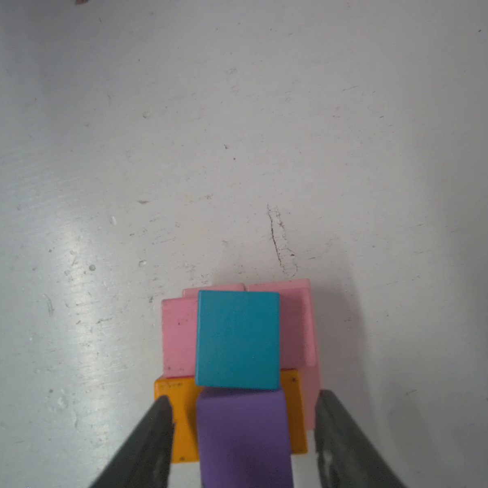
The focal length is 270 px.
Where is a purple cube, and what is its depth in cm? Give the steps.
Position in the image: (240, 417)
Opposite edges: (197, 437), (289, 437)
Apparent size = 289 - 197 = 92 px
Actual size ≈ 3.0 cm
Distance = focal length · actual size / apparent size = 270 · 3.0 / 92 = 8.8 cm
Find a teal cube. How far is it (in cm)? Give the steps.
Position in the image: (238, 317)
Opposite edges: (197, 338), (279, 341)
Apparent size = √((279 - 197)² + (341 - 338)²) = 82 px
Actual size ≈ 2.9 cm
Distance = focal length · actual size / apparent size = 270 · 2.9 / 82 = 9.5 cm
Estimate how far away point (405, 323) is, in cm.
14.4
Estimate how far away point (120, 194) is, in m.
0.163
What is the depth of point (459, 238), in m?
0.150
